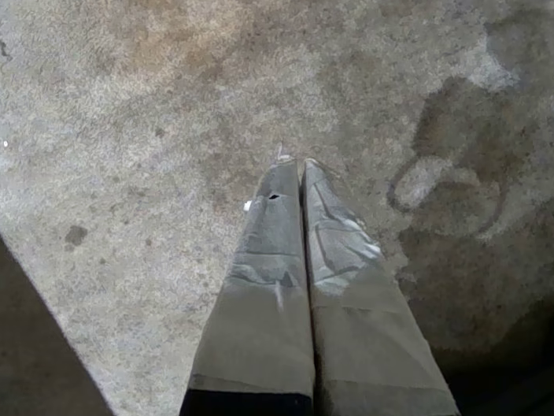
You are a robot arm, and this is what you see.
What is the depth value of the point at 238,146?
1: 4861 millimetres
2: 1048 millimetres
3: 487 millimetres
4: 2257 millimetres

3

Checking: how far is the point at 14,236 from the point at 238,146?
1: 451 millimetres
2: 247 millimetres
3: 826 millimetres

2

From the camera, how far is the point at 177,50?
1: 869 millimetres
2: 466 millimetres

2

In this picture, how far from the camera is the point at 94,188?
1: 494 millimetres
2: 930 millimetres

1

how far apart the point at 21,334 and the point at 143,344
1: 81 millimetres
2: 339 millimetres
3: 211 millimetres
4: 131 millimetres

4

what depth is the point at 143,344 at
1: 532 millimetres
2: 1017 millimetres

1

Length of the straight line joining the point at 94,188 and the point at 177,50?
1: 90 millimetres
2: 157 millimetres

2

